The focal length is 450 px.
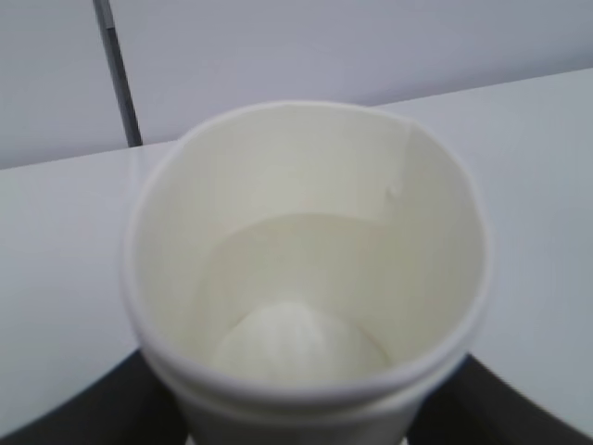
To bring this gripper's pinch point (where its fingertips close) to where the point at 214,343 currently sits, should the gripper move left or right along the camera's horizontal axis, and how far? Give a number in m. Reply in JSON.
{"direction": "left", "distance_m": 0.027}

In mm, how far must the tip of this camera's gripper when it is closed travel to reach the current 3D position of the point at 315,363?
30

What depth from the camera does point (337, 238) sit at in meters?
0.14

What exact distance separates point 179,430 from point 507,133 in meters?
0.26

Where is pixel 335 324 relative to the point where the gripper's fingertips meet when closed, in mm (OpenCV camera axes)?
(11, 7, 31)

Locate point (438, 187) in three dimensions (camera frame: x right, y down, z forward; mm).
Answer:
(33, -5, 106)

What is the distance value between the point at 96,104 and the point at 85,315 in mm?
140

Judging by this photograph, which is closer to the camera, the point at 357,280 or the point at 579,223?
the point at 357,280

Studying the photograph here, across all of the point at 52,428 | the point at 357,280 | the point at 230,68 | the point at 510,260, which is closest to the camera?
the point at 52,428

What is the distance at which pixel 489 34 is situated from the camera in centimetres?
33.6

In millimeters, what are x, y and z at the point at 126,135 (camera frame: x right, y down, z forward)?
(-104, -44, 280)

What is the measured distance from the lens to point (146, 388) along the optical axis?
0.08 meters

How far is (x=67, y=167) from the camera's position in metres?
0.26

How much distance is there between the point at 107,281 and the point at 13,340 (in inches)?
1.47

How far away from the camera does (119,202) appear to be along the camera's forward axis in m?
0.23

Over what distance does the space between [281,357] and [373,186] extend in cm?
6.3

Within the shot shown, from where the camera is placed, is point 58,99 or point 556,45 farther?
point 556,45

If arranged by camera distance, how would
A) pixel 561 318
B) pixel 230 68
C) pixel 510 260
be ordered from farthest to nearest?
pixel 230 68
pixel 510 260
pixel 561 318

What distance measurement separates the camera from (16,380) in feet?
0.49

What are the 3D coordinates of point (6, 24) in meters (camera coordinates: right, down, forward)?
(-0.143, -0.090, 0.225)

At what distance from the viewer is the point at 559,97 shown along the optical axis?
1.080 ft

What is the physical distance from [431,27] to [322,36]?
0.267ft

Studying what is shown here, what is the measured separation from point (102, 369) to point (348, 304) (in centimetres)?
8.4

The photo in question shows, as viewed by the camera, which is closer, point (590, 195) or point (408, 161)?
point (408, 161)

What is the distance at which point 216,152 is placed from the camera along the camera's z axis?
0.11 meters

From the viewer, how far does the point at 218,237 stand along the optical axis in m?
0.12

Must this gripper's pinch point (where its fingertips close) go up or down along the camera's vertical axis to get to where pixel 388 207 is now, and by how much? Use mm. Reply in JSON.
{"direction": "up", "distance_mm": 32}
